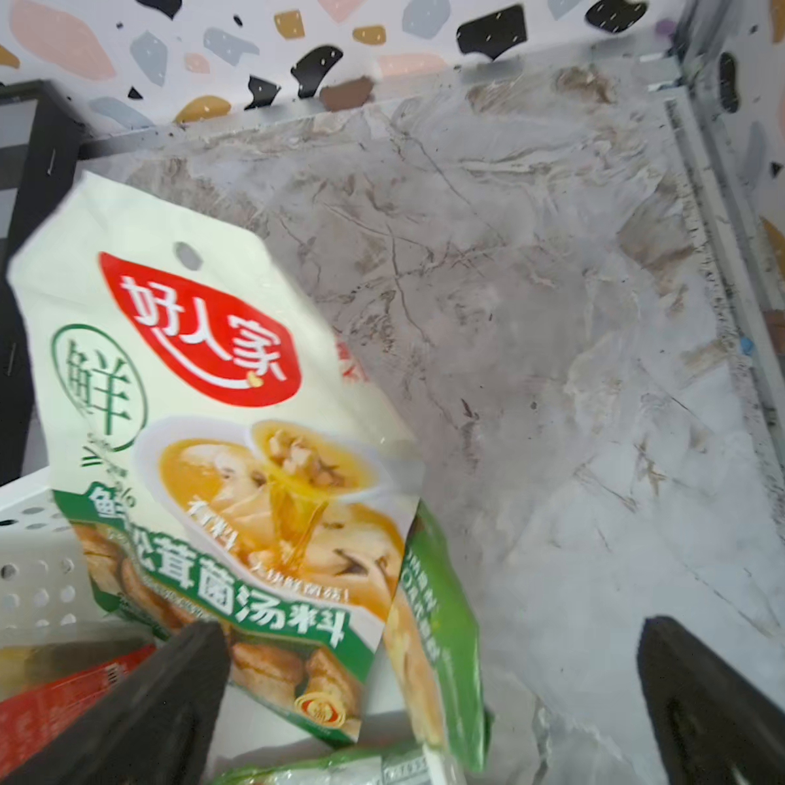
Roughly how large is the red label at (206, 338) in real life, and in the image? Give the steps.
Physical size ~ 7.6 cm
Edge pixels: (108, 286), (299, 387)
Size in pixels = sqrt((299 - 108)**2 + (387 - 286)**2) = 216 px
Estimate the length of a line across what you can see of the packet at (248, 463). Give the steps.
Physical size ~ 17.6 cm
Edge pixels: (27, 329), (404, 557)
Size in pixels = sqrt((404 - 27)**2 + (557 - 329)**2) = 441 px
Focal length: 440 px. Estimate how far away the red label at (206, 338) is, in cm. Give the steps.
Depth = focal length * physical size / size in pixels = 440 * 7.6 / 216 = 15.5 cm
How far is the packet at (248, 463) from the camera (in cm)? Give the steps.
Depth = focal length * physical size / size in pixels = 440 * 17.6 / 441 = 17.6 cm
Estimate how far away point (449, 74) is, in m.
0.378
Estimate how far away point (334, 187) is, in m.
0.340
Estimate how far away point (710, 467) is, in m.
0.258
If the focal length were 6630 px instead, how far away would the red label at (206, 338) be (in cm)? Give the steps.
Depth = focal length * physical size / size in pixels = 6630 * 7.6 / 216 = 233.3 cm
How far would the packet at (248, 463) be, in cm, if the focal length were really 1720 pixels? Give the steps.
Depth = focal length * physical size / size in pixels = 1720 * 17.6 / 441 = 68.6 cm
